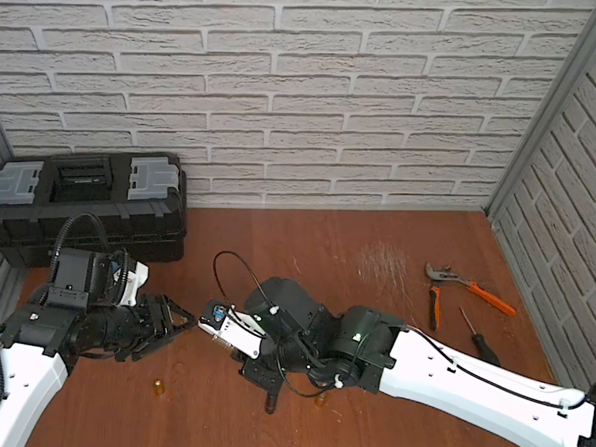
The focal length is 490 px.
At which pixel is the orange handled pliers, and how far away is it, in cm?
(444, 275), 108.7 cm
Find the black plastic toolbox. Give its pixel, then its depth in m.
(58, 208), 0.990 m
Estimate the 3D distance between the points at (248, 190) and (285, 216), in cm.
11.4
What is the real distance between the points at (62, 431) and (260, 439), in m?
0.35
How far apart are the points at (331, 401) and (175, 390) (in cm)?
29.6
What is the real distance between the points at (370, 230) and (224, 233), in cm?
35.5
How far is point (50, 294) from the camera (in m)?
0.59
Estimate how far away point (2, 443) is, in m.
0.44
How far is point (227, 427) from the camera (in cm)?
88.3
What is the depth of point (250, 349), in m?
0.64
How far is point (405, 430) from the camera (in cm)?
88.7
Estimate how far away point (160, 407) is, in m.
0.91
